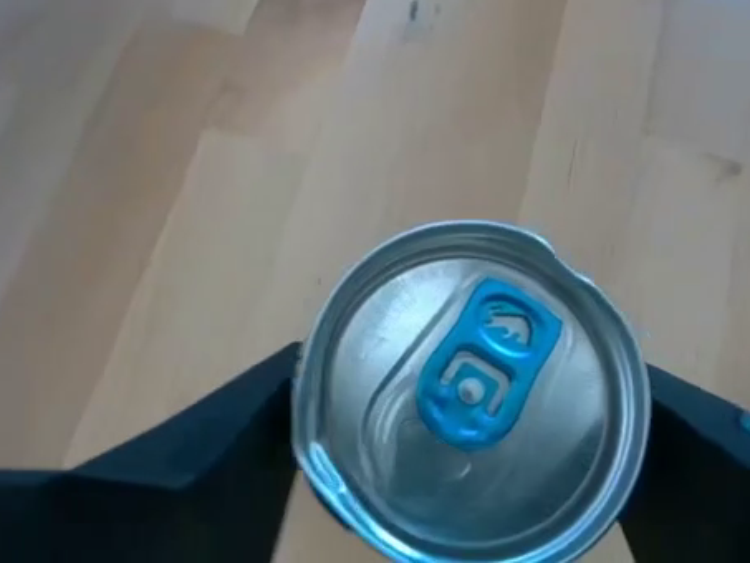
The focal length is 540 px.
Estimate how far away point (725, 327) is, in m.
0.222
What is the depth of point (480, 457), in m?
0.079
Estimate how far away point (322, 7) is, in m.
0.252
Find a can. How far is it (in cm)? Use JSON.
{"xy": [472, 394], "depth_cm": 8.0}
